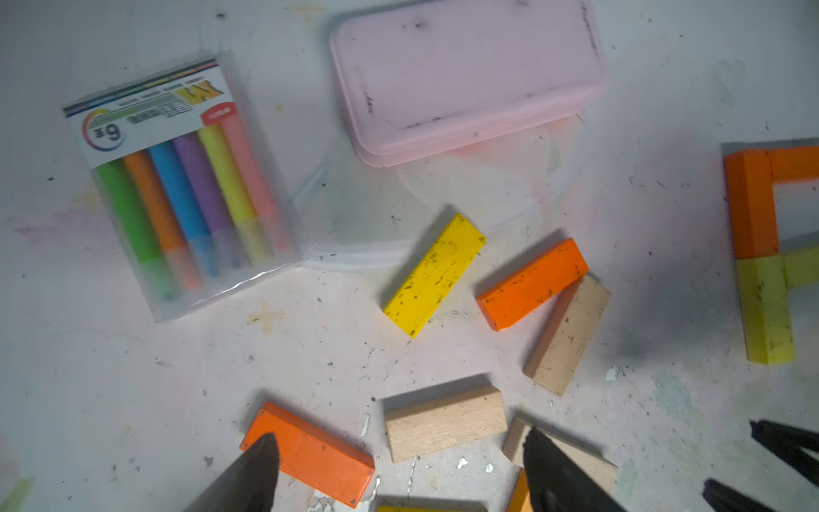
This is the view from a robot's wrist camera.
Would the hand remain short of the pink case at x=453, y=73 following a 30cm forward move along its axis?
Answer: no
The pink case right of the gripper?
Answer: yes
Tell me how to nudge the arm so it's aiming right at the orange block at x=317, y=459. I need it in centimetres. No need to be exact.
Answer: 6 to the left; 11 down
